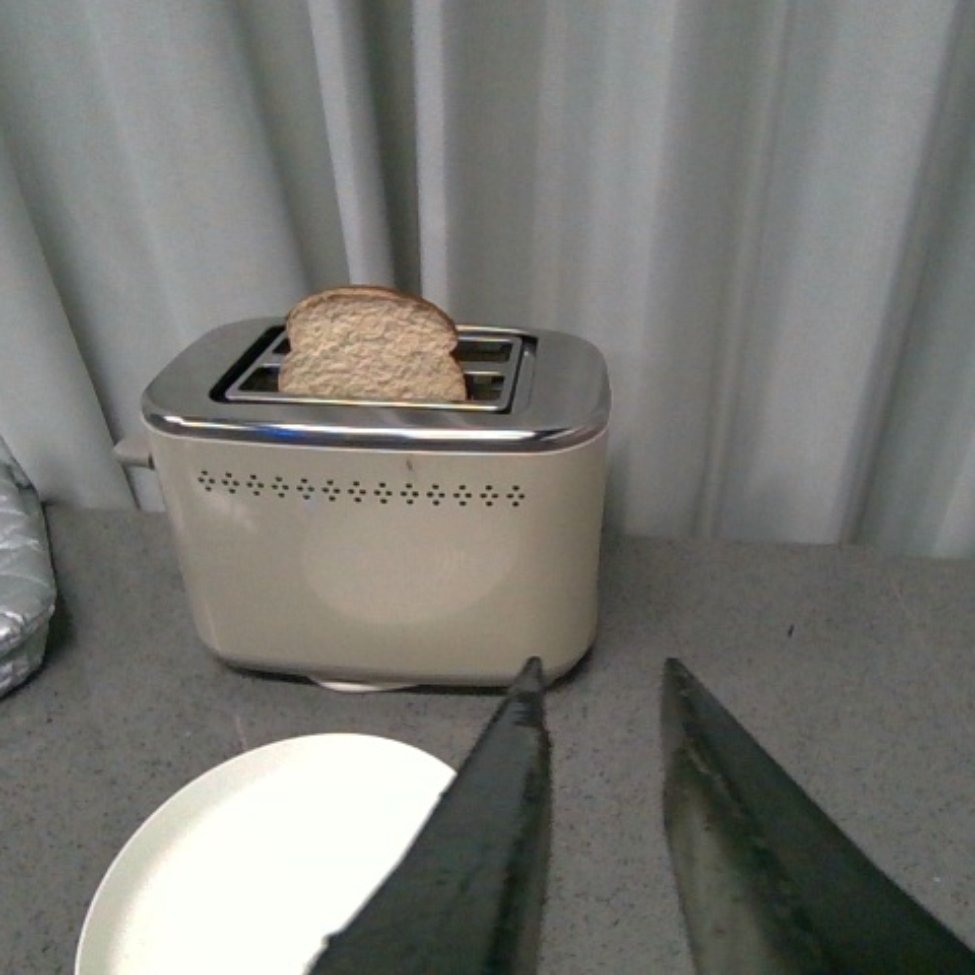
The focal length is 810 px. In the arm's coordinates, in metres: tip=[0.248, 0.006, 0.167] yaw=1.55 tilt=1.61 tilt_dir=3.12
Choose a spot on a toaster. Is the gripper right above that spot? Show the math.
Toaster: at (376, 516)
Where the gripper would land: below the image
Gap right in the image ~ -0.082 m
Gap up in the image ~ 0.287 m
Image right, in the arm's axes = (cos(yaw), sin(yaw)) = (cos(1.55), sin(1.55)) = (0.021, 1.000)
Image up, in the arm's axes = (-sin(yaw), cos(yaw)) = (-1.000, 0.021)
Move = gap right * image right + gap up * image up = -0.082 * (0.021, 1.000) + 0.287 * (-1.000, 0.021) = (-0.289, -0.076) m
New position = tip + move = (0.248, 0.006) + (-0.289, -0.076) = (-0.041, -0.070) m
Length of the move = sqrt((-0.289)**2 + (-0.076)**2) = 0.299 m
Lined up (within 0.02 m)? 0.299 >= 0.02, so no
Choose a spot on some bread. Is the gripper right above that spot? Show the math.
Bread: at (372, 344)
Where the gripper would land: below the image
Gap right in the image ~ -0.086 m
Gap up in the image ~ 0.343 m
Image right, in the arm's axes = (cos(yaw), sin(yaw)) = (cos(1.55), sin(1.55)) = (0.021, 1.000)
Image up, in the arm's axes = (-sin(yaw), cos(yaw)) = (-1.000, 0.021)
Move = gap right * image right + gap up * image up = -0.086 * (0.021, 1.000) + 0.343 * (-1.000, 0.021) = (-0.345, -0.079) m
New position = tip + move = (0.248, 0.006) + (-0.345, -0.079) = (-0.097, -0.073) m
Length of the move = sqrt((-0.345)**2 + (-0.079)**2) = 0.354 m
Lined up (within 0.02 m)? 0.354 >= 0.02, so no
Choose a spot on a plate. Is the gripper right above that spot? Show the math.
Plate: at (250, 856)
Where the gripper would land: below the image
Gap right in the image ~ -0.143 m
Gap up in the image ~ 0.188 m
Image right, in the arm's axes = (cos(yaw), sin(yaw)) = (cos(1.55), sin(1.55)) = (0.021, 1.000)
Image up, in the arm's axes = (-sin(yaw), cos(yaw)) = (-1.000, 0.021)
Move = gap right * image right + gap up * image up = -0.143 * (0.021, 1.000) + 0.188 * (-1.000, 0.021) = (-0.191, -0.139) m
New position = tip + move = (0.248, 0.006) + (-0.191, -0.139) = (0.057, -0.133) m
Length of the move = sqrt((-0.191)**2 + (-0.139)**2) = 0.236 m
Lined up (within 0.02 m)? 0.236 >= 0.02, so no
